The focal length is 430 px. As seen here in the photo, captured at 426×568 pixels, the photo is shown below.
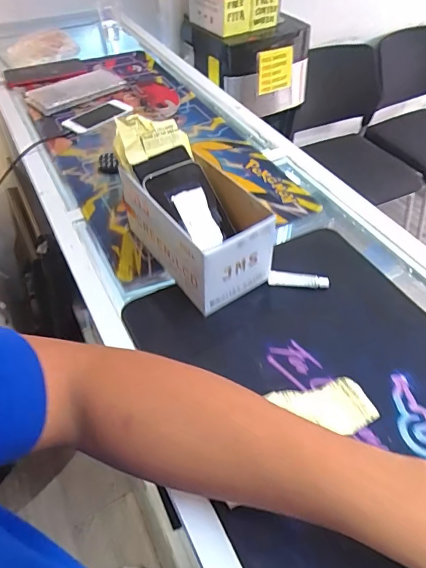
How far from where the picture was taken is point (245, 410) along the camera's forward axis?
0.265m

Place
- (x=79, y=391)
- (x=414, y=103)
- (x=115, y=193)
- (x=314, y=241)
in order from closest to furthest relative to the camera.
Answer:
(x=79, y=391), (x=314, y=241), (x=115, y=193), (x=414, y=103)

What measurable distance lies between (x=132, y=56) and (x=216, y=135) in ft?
1.257

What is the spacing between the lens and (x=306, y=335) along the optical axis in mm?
446

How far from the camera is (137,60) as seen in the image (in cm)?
93.4

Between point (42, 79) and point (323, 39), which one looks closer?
point (42, 79)

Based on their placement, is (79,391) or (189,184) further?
(189,184)

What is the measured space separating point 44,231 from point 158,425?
93.2cm

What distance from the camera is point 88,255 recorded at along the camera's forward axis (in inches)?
21.21

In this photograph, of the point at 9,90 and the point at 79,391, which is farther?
the point at 9,90

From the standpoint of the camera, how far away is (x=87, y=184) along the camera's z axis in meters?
0.630

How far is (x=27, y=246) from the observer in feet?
3.827

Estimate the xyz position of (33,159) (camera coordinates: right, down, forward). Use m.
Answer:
(-0.285, -0.198, 0.688)

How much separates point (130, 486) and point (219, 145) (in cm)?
109.7

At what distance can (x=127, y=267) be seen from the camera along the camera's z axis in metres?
0.512

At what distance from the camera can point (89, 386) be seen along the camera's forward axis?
0.278m

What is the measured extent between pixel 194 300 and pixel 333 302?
0.152 metres

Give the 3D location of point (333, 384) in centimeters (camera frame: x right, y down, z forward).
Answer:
(11.4, 9.5, 40.7)

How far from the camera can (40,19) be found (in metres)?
1.265

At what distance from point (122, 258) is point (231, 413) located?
0.995 ft

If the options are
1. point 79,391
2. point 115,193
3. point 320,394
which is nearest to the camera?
point 79,391

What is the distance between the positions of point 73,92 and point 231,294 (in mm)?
571

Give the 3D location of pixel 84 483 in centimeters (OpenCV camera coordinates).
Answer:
(-40.5, 62.6, 137.4)
